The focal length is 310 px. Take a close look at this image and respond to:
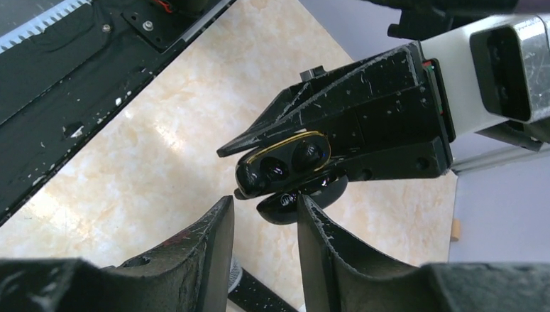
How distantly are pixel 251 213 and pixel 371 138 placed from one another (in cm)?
28.2

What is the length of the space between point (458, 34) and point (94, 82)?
15.05 inches

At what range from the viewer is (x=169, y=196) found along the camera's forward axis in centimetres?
38.6

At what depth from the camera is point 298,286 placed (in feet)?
1.488

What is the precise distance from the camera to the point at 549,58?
0.385 feet

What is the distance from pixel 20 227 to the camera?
11.67 inches

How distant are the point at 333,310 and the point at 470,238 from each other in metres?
0.821

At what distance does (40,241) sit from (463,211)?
876 mm

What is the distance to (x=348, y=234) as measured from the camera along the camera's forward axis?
9.8 centimetres

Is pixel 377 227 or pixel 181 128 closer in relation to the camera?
pixel 181 128

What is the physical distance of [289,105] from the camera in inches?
7.97

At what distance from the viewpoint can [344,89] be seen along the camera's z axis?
6.78 inches

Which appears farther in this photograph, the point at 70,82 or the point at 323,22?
the point at 323,22

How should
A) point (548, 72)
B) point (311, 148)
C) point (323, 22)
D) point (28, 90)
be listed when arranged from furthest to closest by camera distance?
1. point (323, 22)
2. point (28, 90)
3. point (311, 148)
4. point (548, 72)

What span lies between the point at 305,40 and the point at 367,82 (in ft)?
1.649

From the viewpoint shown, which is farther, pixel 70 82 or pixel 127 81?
pixel 127 81

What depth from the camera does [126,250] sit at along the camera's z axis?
0.342m

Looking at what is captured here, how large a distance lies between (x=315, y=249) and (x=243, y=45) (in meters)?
0.490

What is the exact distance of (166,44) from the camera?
0.437 m

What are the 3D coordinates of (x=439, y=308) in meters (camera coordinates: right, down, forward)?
(0.018, 0.017, 0.033)

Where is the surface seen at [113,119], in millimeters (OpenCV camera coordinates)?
(-199, -45, 375)

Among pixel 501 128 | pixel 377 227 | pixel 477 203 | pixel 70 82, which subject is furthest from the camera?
pixel 477 203

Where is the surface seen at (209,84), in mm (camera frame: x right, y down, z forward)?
(-99, -108, 468)
